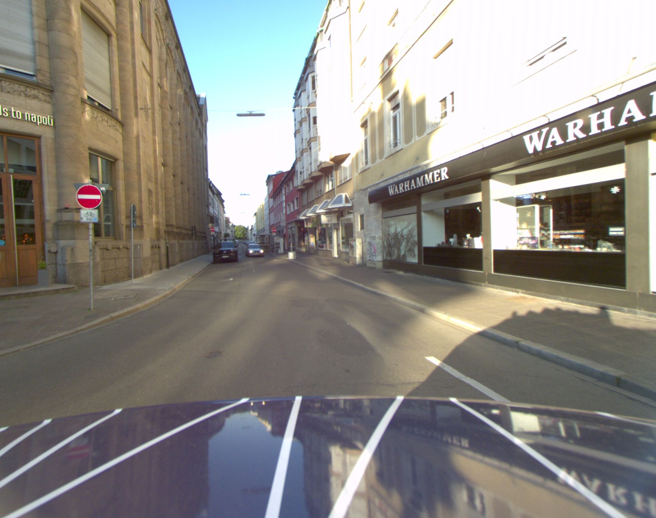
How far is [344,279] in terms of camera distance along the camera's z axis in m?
12.6

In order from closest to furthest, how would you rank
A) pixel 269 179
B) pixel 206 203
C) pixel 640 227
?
pixel 640 227 → pixel 206 203 → pixel 269 179

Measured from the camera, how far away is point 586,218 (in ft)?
38.1

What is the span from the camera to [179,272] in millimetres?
16723

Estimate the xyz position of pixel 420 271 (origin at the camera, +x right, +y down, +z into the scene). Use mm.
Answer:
(3387, 428, 11652)

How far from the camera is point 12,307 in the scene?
7521 mm

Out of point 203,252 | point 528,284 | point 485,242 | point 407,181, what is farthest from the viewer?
point 203,252

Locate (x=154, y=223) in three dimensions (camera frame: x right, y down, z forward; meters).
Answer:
(-9.87, -1.98, 16.05)

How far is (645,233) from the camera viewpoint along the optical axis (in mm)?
5434

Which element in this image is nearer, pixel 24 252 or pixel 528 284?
pixel 528 284

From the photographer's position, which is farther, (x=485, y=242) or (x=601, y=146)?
(x=485, y=242)

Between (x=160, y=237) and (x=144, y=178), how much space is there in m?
3.77

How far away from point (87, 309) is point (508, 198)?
11229 millimetres

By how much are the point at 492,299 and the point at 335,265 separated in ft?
35.3

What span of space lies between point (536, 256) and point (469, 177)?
2472mm

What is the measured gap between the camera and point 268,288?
10.6 metres

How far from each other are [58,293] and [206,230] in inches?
1289

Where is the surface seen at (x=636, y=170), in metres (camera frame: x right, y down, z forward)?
(5.04, -1.48, 5.44)

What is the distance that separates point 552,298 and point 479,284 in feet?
7.04

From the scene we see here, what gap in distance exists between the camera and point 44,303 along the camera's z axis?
8087mm

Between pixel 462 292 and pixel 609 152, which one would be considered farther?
pixel 462 292

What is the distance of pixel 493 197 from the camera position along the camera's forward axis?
324 inches

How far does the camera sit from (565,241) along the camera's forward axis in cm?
1224
